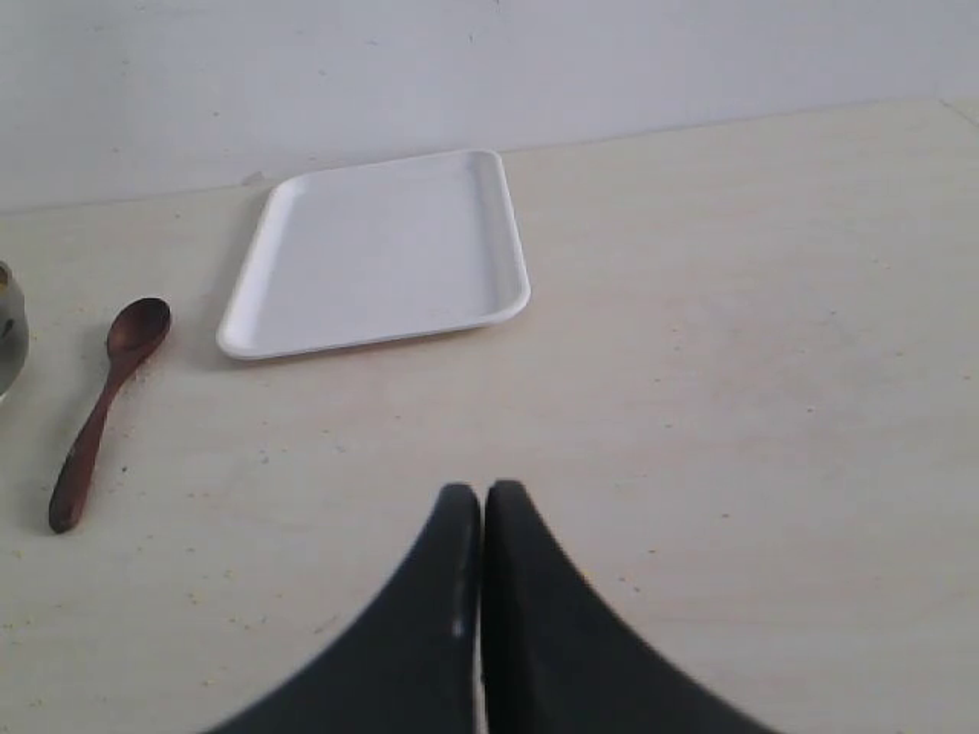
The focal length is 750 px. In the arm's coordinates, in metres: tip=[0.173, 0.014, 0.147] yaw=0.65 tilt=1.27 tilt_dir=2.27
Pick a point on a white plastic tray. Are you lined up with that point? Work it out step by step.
White plastic tray: at (400, 248)
Going straight down, the gripper lands: below the picture
Offset right in the picture: about -0.085 m
Offset up in the picture: about 0.392 m
Picture right, in the arm's axes = (cos(yaw), sin(yaw)) = (cos(0.65), sin(0.65)) = (0.796, 0.605)
Picture up, in the arm's axes = (-sin(yaw), cos(yaw)) = (-0.605, 0.796)
Move = offset right * picture right + offset up * picture up = -0.085 * (0.796, 0.605) + 0.392 * (-0.605, 0.796) = (-0.305, 0.261) m
Goal = tip + move = (0.173, 0.014) + (-0.305, 0.261) = (-0.132, 0.275) m
Length of the move = sqrt((-0.305)^2 + 0.261^2) = 0.401 m
Lined up (within 0.02 m)? 0.401 >= 0.02, so no
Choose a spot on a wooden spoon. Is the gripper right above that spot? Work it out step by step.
Wooden spoon: at (141, 328)
Going straight down, the gripper lands: below the picture
Offset right in the picture: about -0.247 m
Offset up in the picture: about 0.316 m
Picture right, in the arm's axes = (cos(yaw), sin(yaw)) = (cos(0.65), sin(0.65)) = (0.796, 0.605)
Picture up, in the arm's axes = (-sin(yaw), cos(yaw)) = (-0.605, 0.796)
Move = offset right * picture right + offset up * picture up = -0.247 * (0.796, 0.605) + 0.316 * (-0.605, 0.796) = (-0.388, 0.102) m
Goal = tip + move = (0.173, 0.014) + (-0.388, 0.102) = (-0.215, 0.116) m
Length of the move = sqrt((-0.388)^2 + 0.102^2) = 0.401 m
Lined up (within 0.02 m)? 0.401 >= 0.02, so no
